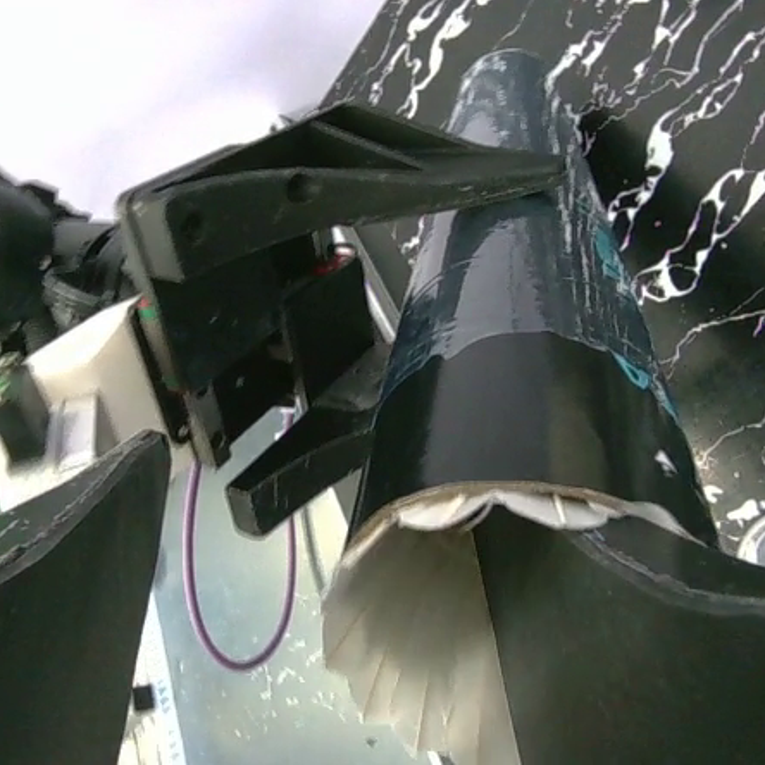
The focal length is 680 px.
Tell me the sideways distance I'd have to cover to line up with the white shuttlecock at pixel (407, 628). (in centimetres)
1.6 centimeters right
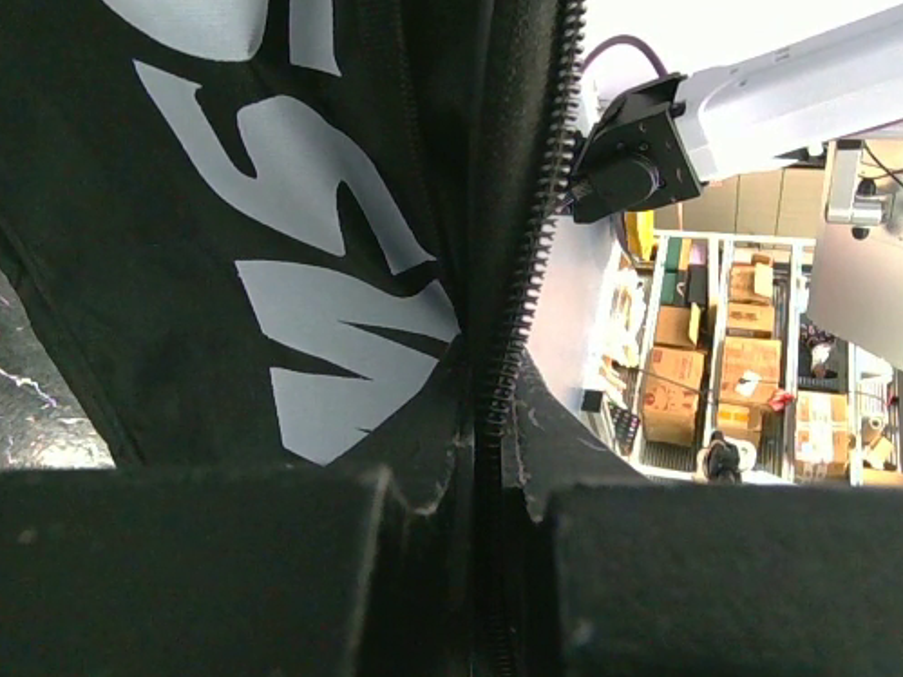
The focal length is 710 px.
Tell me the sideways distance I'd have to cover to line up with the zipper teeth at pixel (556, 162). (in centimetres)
1.0 centimeters right
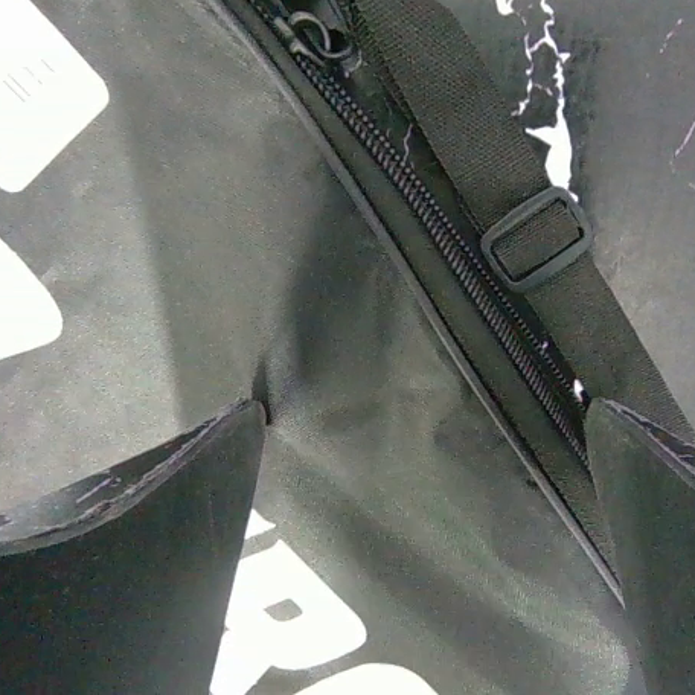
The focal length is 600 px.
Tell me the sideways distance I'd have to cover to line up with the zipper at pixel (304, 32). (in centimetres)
2.3 centimeters left
